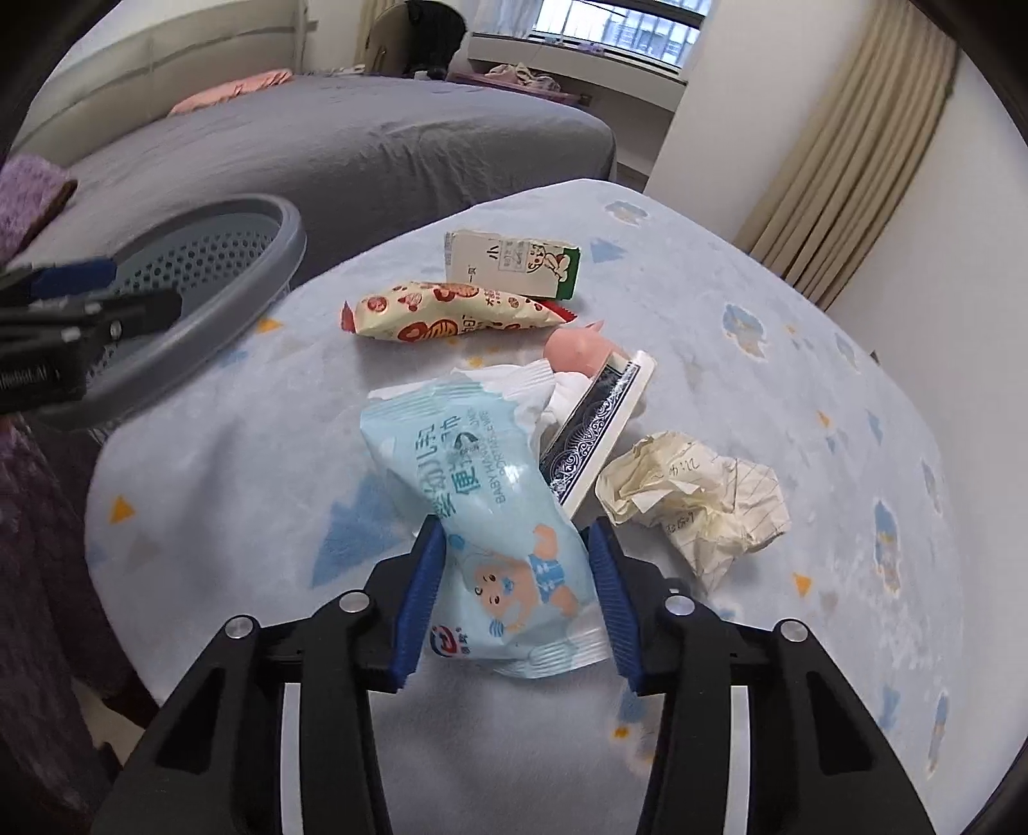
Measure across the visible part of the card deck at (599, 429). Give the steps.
Actual size ≈ 2.1 cm
Opposite edges: (572, 414), (617, 440)
Apparent size = √((617 - 572)² + (440 - 414)²) = 52 px
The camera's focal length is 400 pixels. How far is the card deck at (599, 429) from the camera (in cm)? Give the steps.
Distance = focal length · actual size / apparent size = 400 · 2.1 / 52 = 16.2 cm
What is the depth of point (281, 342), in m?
0.188
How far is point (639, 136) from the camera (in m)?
1.794
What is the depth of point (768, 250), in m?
1.360
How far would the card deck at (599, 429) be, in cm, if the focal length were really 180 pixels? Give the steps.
Distance = focal length · actual size / apparent size = 180 · 2.1 / 52 = 7.3 cm
